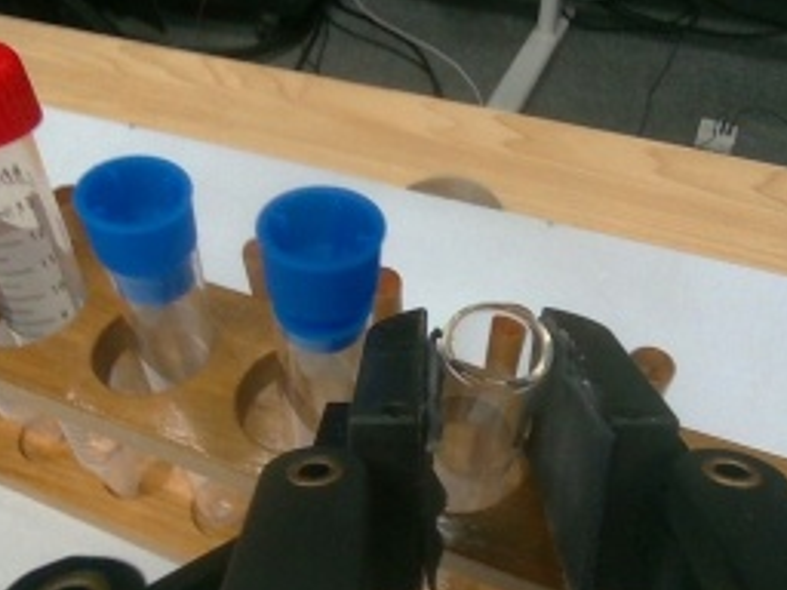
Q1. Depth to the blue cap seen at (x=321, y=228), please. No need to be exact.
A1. 87 mm.

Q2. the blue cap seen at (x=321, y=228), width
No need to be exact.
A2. 14 mm.

